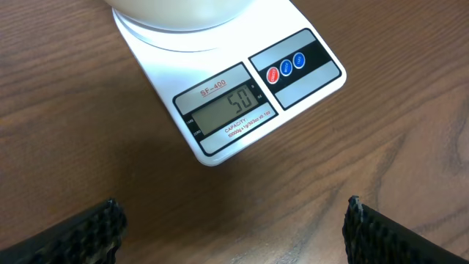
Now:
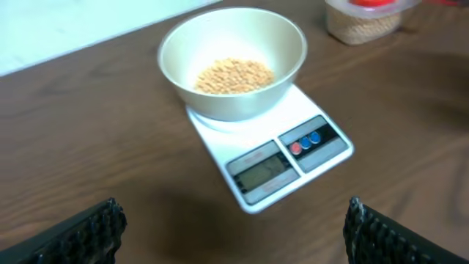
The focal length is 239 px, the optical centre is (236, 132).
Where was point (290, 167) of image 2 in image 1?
[264, 101]
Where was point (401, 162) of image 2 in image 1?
[401, 95]
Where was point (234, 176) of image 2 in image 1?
[185, 115]
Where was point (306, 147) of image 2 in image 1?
[287, 74]
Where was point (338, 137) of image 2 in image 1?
[328, 60]
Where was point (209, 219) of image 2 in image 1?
[152, 175]
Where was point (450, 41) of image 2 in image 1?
out of view
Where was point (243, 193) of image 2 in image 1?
[199, 138]
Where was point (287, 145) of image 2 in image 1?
[261, 70]
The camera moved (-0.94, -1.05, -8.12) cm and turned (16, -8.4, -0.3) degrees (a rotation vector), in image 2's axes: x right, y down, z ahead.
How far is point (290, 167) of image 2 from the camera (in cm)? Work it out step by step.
In image 1: (264, 101)
Lens distortion: small
With the camera's turn undone = (264, 101) rotated by (-16, 8.4, 0.3) degrees = (301, 169)
Disparity in x = 301 − 290 = 11 px
Pixels from centre = 301 − 236 = 65 px
Depth = (focal length × move right − pixels from centre × move ahead) ÷ disparity = (239 × (-0.94) − 65 × (-8.12)) ÷ 11 = (-224.66 − (-527.8)) ÷ 11 = 303.14 ÷ 11 = 27.6 cm
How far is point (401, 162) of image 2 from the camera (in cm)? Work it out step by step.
In image 1: (401, 95)
Lens distortion: small
With the camera's turn undone = (401, 95) rotated by (-16, 8.4, 0.3) degrees = (458, 163)
Disparity in x = 458 − 401 = 57 px
Pixels from centre = 458 − 236 = 222 px
Depth = (focal length × move right − pixels from centre × move ahead) ÷ disparity = (239 × (-0.94) − 222 × (-8.12)) ÷ 57 = (-224.66 − (-1802.64)) ÷ 57 = 1577.98 ÷ 57 = 27.7 cm
